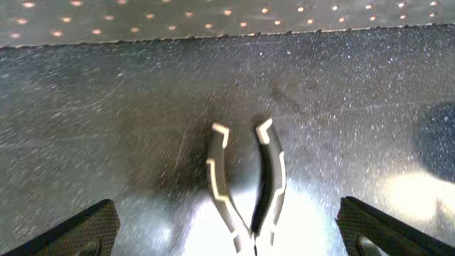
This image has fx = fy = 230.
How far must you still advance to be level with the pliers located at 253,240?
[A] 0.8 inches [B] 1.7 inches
[B]
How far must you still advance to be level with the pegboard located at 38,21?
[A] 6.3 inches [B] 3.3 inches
[B]
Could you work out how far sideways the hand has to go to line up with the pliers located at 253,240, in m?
Right by 0.019 meters
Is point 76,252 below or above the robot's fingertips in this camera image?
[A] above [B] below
[B]
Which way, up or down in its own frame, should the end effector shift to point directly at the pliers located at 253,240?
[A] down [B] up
[A]
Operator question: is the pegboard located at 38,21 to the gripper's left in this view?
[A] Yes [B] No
[A]
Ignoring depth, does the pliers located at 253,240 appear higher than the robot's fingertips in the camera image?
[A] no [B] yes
[A]
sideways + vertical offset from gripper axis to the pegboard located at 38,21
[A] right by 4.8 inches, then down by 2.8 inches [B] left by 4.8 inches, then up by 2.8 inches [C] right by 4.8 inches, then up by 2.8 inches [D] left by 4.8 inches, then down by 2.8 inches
[B]
